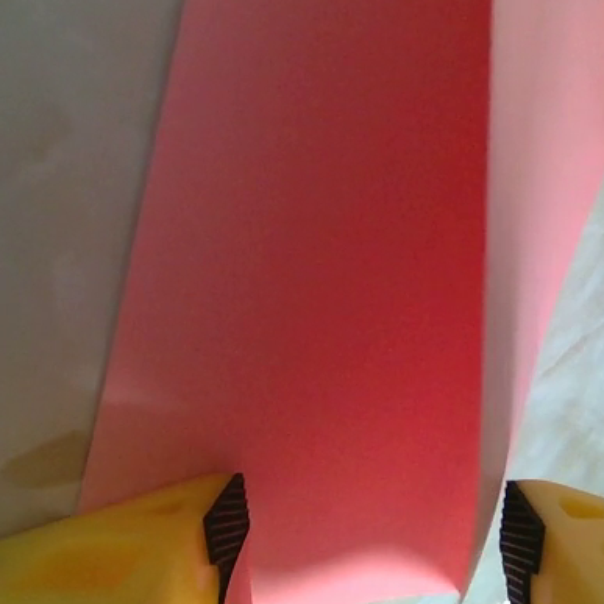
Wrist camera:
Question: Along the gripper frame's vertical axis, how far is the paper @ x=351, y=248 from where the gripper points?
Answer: Up: 3.9 centimeters.

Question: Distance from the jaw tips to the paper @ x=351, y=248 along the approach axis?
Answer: Around 1.0 centimeters.

